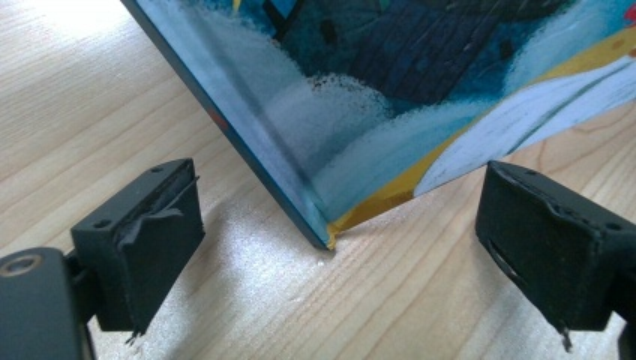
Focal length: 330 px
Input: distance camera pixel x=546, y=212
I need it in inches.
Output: Roughly 2.7 in
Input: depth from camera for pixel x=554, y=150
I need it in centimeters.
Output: Roughly 11.9 cm
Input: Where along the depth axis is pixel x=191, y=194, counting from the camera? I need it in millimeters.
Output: Roughly 84 mm
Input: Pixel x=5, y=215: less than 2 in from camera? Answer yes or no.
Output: No
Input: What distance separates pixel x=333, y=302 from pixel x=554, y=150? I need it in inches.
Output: Roughly 3.8 in
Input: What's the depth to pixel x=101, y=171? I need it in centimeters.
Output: Roughly 11.2 cm
